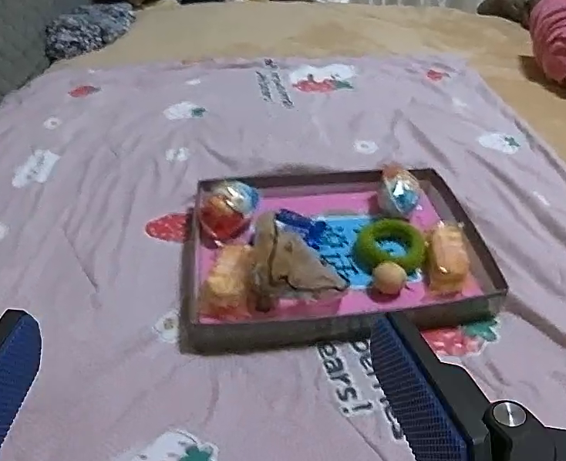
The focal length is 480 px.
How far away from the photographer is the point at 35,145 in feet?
2.184

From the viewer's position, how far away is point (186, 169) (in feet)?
2.052

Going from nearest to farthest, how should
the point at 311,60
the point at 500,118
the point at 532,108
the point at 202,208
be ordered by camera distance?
the point at 202,208 → the point at 500,118 → the point at 532,108 → the point at 311,60

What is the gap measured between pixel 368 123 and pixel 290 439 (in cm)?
53.3

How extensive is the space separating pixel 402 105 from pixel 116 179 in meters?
0.497

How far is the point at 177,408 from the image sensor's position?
35.1cm

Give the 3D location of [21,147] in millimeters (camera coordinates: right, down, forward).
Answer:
(-408, -125, 659)

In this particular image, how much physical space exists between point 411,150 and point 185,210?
13.17 inches

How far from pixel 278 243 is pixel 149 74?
66.8 cm

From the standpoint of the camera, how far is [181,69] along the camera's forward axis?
0.940 m

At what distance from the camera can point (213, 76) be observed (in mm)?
900

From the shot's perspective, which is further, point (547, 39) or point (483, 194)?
point (547, 39)

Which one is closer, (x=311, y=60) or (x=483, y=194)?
(x=483, y=194)

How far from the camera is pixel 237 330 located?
0.401 metres

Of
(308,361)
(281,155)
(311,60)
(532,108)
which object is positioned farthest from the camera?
(311,60)

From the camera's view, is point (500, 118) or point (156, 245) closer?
point (156, 245)

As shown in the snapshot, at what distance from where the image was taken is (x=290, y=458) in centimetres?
32.1

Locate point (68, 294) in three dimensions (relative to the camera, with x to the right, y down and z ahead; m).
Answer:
(-0.210, 0.067, 0.436)

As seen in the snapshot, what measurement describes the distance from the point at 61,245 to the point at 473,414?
0.499 metres

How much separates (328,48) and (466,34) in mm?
510

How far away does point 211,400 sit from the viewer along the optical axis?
0.361 metres

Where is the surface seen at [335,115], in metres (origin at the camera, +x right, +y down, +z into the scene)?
(0.089, -0.186, 0.763)

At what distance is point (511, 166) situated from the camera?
648mm
